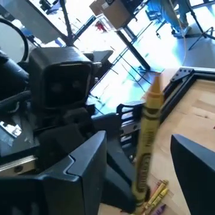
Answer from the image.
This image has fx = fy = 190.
Measured from the fingertips, the yellow crayon at (147,131) is 1 cm away.
